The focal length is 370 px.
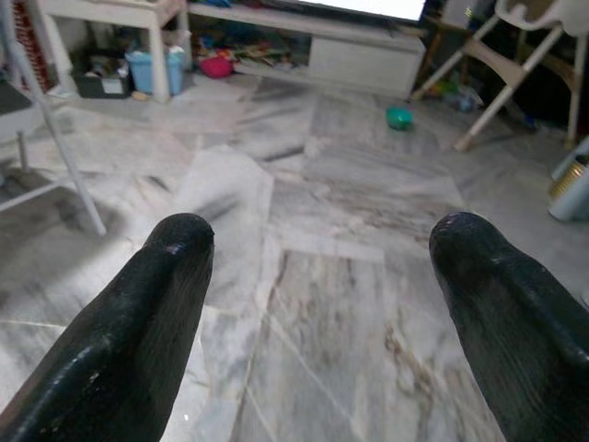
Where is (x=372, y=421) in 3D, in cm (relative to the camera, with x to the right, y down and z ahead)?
(16.5, 42.5, 79.2)

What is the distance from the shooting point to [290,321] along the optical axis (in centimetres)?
93.7

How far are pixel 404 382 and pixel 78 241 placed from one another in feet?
3.021

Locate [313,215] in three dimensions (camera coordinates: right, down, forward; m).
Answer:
(0.063, -0.012, 1.239)

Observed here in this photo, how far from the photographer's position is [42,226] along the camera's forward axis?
106.9 cm

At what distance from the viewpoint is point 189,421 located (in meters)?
0.748

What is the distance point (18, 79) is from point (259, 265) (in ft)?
2.364

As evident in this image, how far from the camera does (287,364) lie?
2.810ft

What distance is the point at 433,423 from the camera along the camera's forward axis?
806 millimetres

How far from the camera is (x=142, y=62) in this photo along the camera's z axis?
5.259 feet

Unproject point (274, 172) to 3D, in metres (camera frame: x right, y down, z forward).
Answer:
(-0.071, -0.168, 1.384)

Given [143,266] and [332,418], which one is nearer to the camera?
[143,266]

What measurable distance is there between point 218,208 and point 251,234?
0.154 meters

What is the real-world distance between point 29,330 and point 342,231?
0.848 meters

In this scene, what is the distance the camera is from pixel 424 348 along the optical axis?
0.930 metres

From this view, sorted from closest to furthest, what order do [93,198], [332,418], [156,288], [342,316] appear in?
[156,288]
[332,418]
[342,316]
[93,198]

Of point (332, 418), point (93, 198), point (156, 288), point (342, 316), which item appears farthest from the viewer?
point (93, 198)

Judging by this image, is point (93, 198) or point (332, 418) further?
point (93, 198)

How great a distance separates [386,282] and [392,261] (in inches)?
3.53

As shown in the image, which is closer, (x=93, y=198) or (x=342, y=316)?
(x=342, y=316)

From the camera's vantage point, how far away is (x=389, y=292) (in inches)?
41.05

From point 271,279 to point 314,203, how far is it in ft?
1.172

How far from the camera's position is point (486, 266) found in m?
0.081
